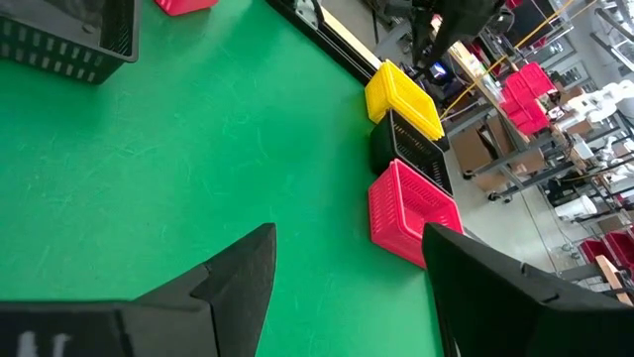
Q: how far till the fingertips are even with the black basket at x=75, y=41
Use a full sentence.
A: For the fingertips to be even with the black basket at x=75, y=41, the arm must advance 5.2in.
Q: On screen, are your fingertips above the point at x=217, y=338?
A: Yes.
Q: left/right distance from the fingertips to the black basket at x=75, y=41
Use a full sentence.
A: The lateral move that lines the hand up with the black basket at x=75, y=41 is 6.7in left.
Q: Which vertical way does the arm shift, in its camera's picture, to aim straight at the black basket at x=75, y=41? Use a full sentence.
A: For pointing at the black basket at x=75, y=41, the required shift in the wrist image is up.
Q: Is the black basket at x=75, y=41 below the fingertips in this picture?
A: No.
